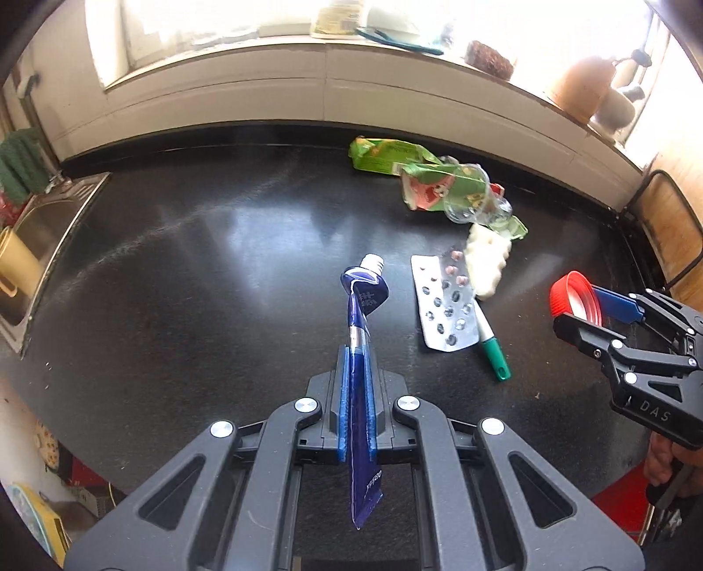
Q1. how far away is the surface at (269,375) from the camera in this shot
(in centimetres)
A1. 21.5 centimetres.

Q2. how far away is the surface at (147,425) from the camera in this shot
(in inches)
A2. 6.7 inches.

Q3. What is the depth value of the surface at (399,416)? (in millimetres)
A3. 71 millimetres.

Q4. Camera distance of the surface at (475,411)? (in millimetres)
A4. 212 millimetres.

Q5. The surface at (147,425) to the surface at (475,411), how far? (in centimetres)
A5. 30.5 centimetres.

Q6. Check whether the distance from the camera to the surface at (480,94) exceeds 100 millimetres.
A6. Yes.

